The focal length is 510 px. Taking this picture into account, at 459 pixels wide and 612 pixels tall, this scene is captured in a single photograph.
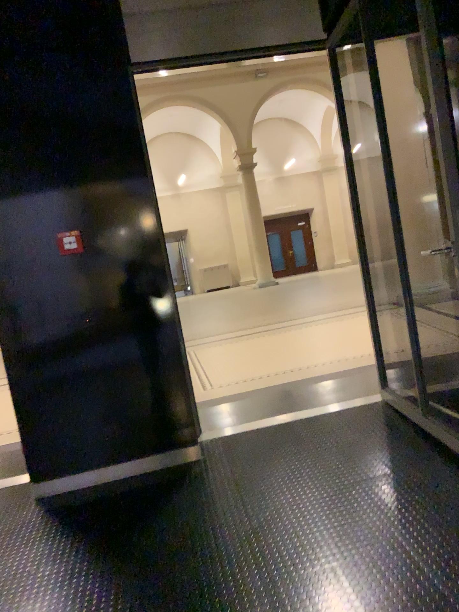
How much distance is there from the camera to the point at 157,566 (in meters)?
2.19

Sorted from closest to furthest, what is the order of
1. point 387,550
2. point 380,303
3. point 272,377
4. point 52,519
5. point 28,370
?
point 387,550
point 52,519
point 28,370
point 380,303
point 272,377

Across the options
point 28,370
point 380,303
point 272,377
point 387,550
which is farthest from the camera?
point 272,377

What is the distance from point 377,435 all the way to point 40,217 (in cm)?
239

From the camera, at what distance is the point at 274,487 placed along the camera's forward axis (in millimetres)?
2686

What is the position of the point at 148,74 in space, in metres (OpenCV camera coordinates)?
(-0.53, -1.50, 3.39)

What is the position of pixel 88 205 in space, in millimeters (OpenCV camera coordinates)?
(-824, -552, 2998)

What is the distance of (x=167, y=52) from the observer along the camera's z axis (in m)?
3.32

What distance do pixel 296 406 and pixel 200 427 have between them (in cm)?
75

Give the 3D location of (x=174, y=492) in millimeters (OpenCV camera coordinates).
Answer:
(-303, 1087, 2863)

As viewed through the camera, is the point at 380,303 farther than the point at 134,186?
Yes

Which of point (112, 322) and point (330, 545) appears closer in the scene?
point (330, 545)

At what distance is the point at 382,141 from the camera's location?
2.87m

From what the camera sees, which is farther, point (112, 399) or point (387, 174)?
point (112, 399)

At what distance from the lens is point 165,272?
10.4 feet

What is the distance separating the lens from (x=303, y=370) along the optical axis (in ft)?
16.0

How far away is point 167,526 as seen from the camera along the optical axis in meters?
2.50

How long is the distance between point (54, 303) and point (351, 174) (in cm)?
216

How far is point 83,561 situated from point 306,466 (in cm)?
125

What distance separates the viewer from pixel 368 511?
232cm

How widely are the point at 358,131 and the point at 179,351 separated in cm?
287

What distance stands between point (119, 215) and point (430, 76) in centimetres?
179

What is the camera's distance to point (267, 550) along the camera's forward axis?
2180 mm
